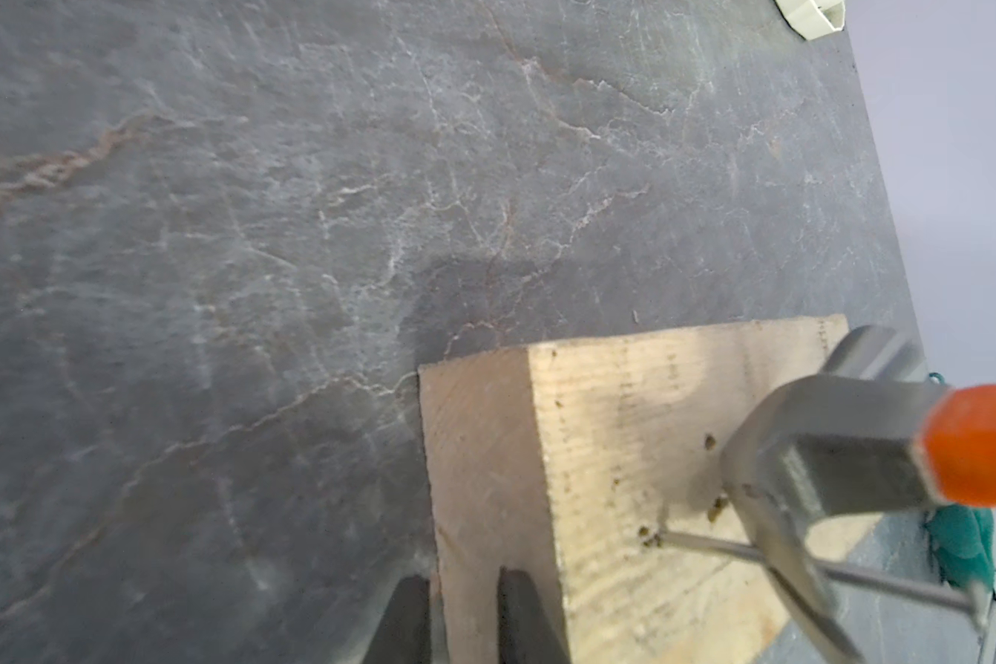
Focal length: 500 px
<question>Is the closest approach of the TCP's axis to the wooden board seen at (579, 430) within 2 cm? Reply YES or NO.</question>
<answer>NO</answer>
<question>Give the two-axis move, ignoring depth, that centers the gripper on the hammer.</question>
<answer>Right by 7.7 cm, up by 2.6 cm</answer>
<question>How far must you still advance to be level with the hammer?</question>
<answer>1.3 cm</answer>
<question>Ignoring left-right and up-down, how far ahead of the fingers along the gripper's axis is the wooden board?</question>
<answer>1.9 cm</answer>
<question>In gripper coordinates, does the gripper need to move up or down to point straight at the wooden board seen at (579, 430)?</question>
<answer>Up</answer>
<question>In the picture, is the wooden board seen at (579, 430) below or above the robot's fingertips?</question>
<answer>Above</answer>
